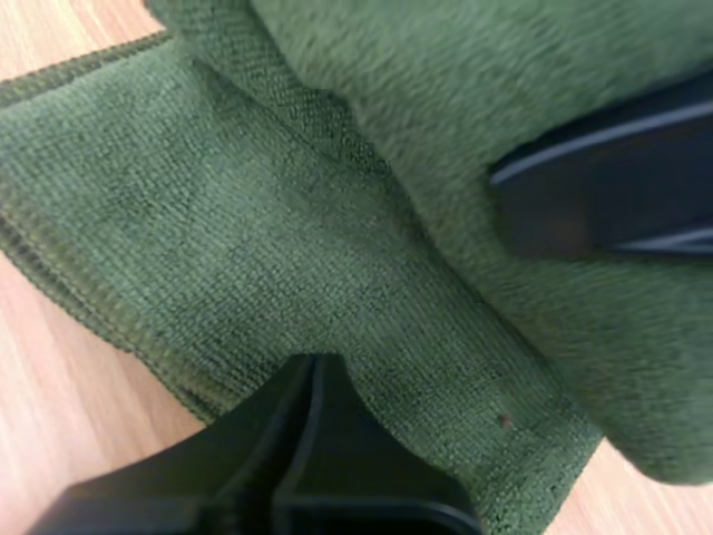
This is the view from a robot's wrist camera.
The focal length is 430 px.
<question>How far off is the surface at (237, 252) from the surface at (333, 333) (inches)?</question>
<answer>1.3in</answer>
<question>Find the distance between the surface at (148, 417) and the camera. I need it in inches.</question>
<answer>4.4in</answer>
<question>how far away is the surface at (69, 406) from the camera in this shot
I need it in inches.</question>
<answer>4.2in</answer>
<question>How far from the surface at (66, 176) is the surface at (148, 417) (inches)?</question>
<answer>2.6in</answer>
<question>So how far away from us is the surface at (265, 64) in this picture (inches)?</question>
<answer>4.6in</answer>
